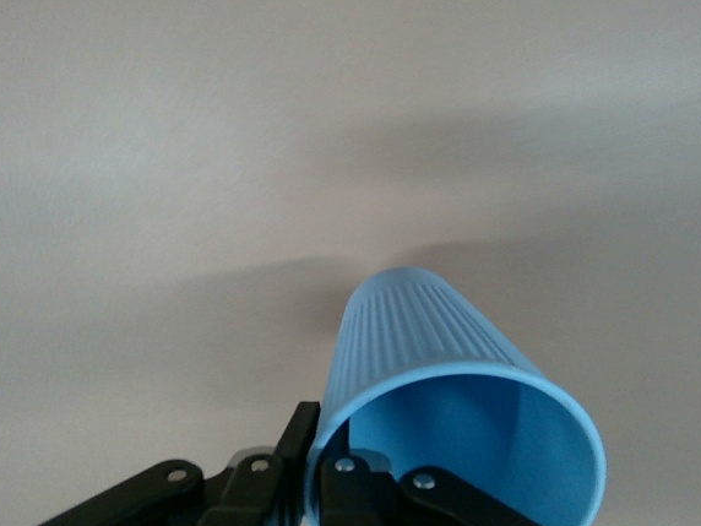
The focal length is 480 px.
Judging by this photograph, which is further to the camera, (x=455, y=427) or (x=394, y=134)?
(x=394, y=134)

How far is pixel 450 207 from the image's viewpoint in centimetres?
26.0

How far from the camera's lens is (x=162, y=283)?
0.27m

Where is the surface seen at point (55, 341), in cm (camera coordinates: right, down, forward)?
(-17.1, 4.5, 27.2)

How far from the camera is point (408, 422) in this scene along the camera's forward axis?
20.5cm

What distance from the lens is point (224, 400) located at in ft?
0.93

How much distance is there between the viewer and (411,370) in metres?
0.11

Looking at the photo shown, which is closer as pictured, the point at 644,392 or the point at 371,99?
the point at 371,99

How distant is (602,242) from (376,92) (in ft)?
0.49

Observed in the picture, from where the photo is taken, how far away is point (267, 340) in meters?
0.28

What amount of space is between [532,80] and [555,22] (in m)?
0.03

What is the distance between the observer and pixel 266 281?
26.7 cm

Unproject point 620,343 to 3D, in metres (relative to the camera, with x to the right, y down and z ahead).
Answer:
(0.161, 0.048, 0.282)

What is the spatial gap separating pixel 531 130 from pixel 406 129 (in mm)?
66

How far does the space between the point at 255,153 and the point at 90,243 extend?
0.10 meters

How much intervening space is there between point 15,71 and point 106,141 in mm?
53

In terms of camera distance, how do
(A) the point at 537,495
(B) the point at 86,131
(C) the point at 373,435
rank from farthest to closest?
1. (B) the point at 86,131
2. (C) the point at 373,435
3. (A) the point at 537,495

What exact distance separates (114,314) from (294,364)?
0.11 meters

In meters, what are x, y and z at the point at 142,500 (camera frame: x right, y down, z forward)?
(-0.046, 0.052, 0.102)

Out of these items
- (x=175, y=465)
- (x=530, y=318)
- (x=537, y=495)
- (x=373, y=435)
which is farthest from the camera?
(x=530, y=318)

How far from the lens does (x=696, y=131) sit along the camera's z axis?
254 mm

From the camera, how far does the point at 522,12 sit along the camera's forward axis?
0.24 m

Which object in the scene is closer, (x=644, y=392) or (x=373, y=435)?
(x=373, y=435)
